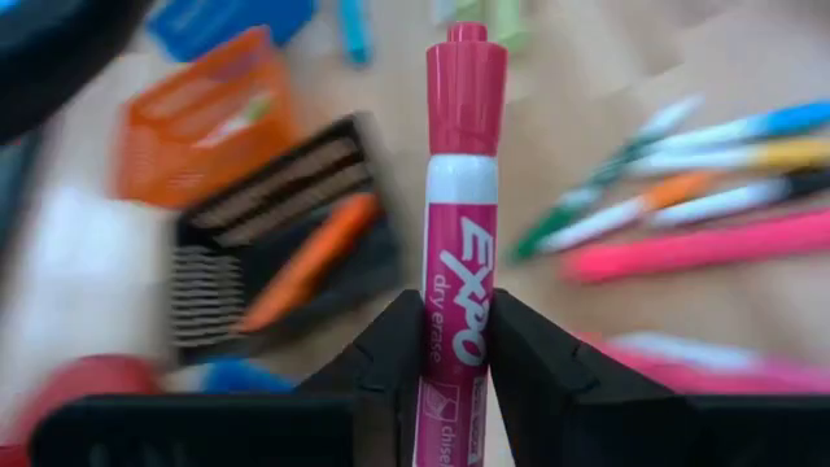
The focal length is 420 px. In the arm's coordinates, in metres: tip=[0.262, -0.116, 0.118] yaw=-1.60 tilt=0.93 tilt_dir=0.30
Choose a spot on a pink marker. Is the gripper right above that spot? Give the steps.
Pink marker: at (459, 222)
Going straight down, the gripper lands at: (456, 311)
Error right in the image ≈ 0.010 m
Error up in the image ≈ 0.010 m
Image right, in the arm's axes = (cos(yaw), sin(yaw)) = (cos(-1.60), sin(-1.60)) = (-0.029, -1.000)
Image up, in the arm's axes = (-sin(yaw), cos(yaw)) = (1.000, -0.029)
Move = error right × image right + error up × image up = 0.010 × (-0.029, -1.000) + 0.010 × (1.000, -0.029) = (0.010, -0.010) m
Target = tip + move = (0.262, -0.116) + (0.010, -0.010) = (0.272, -0.126) m
Distance to move = √(0.010² + (-0.010)²) = 0.014 m
Lined up (within 0.02 m)? 0.014 < 0.02, so yes
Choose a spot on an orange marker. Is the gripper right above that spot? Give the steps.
Orange marker: at (309, 260)
Going straight down, the gripper lands at: (456, 311)
Error right in the image ≈ -0.129 m
Error up in the image ≈ 0.083 m
Image right, in the arm's axes = (cos(yaw), sin(yaw)) = (cos(-1.60), sin(-1.60)) = (-0.029, -1.000)
Image up, in the arm's axes = (-sin(yaw), cos(yaw)) = (1.000, -0.029)
Move = error right × image right + error up × image up = -0.129 × (-0.029, -1.000) + 0.083 × (1.000, -0.029) = (0.087, 0.127) m
Target = tip + move = (0.262, -0.116) + (0.087, 0.127) = (0.349, 0.011) m
Distance to move = √(0.087² + 0.127²) = 0.154 m
Lined up (within 0.02 m)? 0.154 ≥ 0.02, so no
